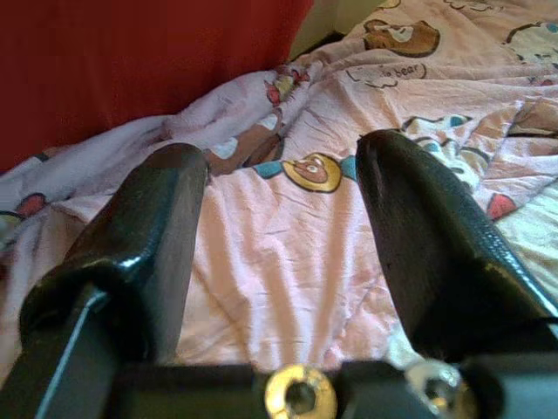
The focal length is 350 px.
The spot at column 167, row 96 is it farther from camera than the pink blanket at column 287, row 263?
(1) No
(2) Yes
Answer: 2
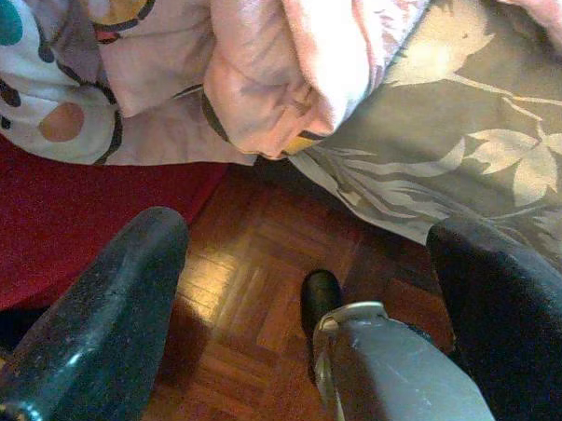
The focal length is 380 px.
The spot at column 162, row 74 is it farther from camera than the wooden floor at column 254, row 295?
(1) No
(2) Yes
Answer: 1
